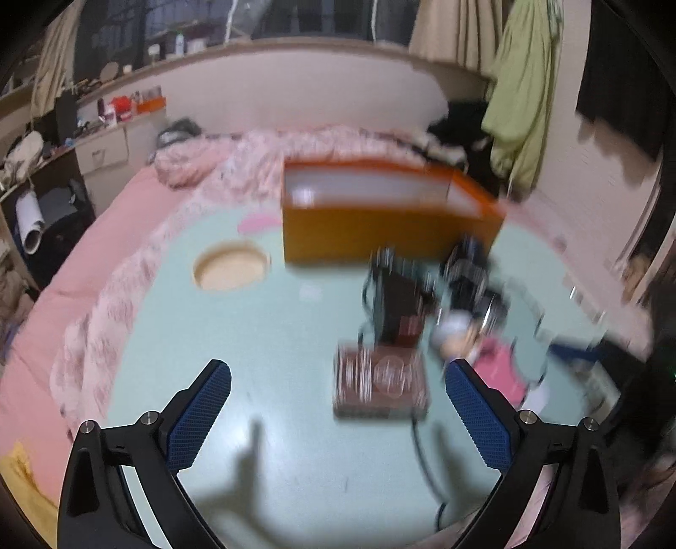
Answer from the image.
Can you tell how much farther the camera is from the spot at <296, 277> than from the spot at <338, 337>? Tell me briefly.
Around 0.046 m deeper.
What's the depth to the spot at <330, 426>? Answer in a sentence.
It's roughly 0.152 m from the lens.
How far from the camera would you say the card box near <380, 387> is? Tell me briefly.
Somewhere near 0.153 m.
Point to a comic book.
This image doesn't seem to have a comic book in it.
